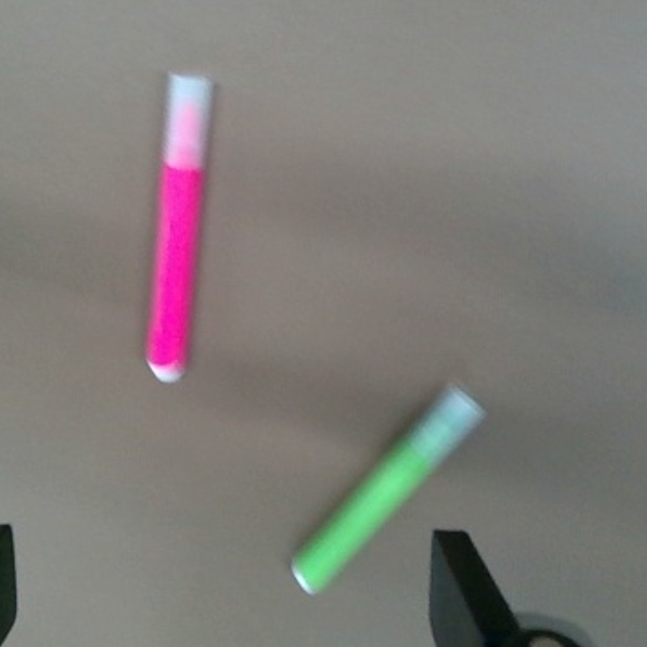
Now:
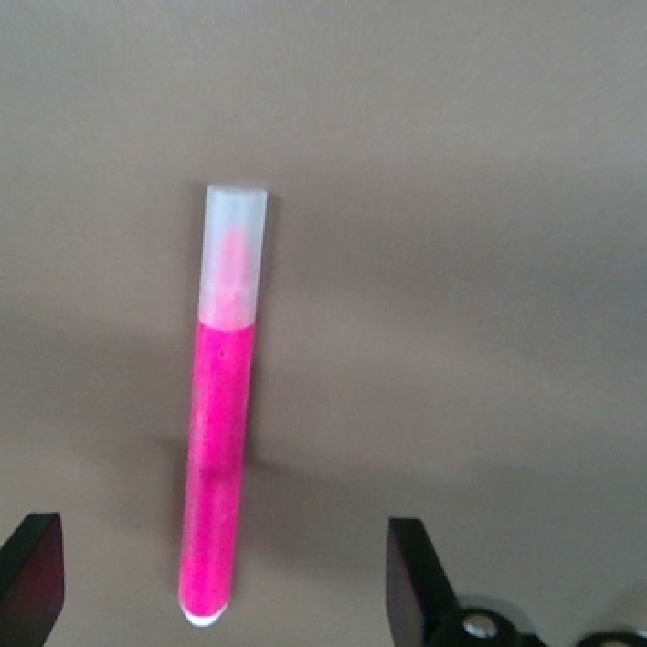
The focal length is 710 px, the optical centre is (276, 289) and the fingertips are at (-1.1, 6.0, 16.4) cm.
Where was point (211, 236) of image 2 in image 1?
[173, 107]
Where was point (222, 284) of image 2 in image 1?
[182, 139]
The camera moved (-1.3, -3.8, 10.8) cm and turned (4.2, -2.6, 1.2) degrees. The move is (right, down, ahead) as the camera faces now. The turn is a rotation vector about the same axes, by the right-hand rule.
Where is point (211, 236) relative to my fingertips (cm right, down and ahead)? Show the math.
In image 1: (173, 107)
Lens distortion: small
Without the rotation = (173, 107) rotated by (-4.2, 2.6, -1.2) degrees = (204, 164)
Parallax in y = 164 - 236 = -72 px
Pixels from centre = 164 - 289 = -125 px
Depth = (focal length × move down - pixels from centre × move ahead) / parallax = (710 × (-3.8) - (-125) × 10.8) / (-72) = (-2698 - (-1350)) / (-72) = -1348 / (-72) = 18.7 cm
Right of the camera = (x - centre x) × depth / focal length = (211 - 276) × 18.7 / 710 = -1.7 cm
Down from the camera = (y - centre y) × depth / focal length = (236 - 289) × 18.7 / 710 = -1.4 cm
Offset = (right, down, depth) - fingertips = (-1.7, -1.4, 18.7) - (-1.1, 6.0, 16.4) = (-0.6, -7.4, 2.3) cm
Between the fingers? no
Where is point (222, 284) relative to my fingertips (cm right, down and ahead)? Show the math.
In image 1: (182, 139)
Lens distortion: small
Without the rotation = (182, 139) rotated by (-4.2, 2.6, -1.2) degrees = (213, 195)
Parallax in y = 195 - 284 = -89 px
Pixels from centre = 195 - 289 = -94 px
Depth = (focal length × move down - pixels from centre × move ahead) / parallax = (710 × (-3.8) - (-94) × 10.8) / (-89) = (-2698 - (-1015.2)) / (-89) = -1682.8 / (-89) = 18.9 cm
Right of the camera = (x - centre x) × depth / focal length = (222 - 276) × 18.9 / 710 = -1.4 cm
Down from the camera = (y - centre y) × depth / focal length = (284 - 289) × 18.9 / 710 = -0.1 cm
Offset = (right, down, depth) - fingertips = (-1.4, -0.1, 18.9) - (-1.1, 6.0, 16.4) = (-0.3, -6.1, 2.5) cm
Between the fingers? no
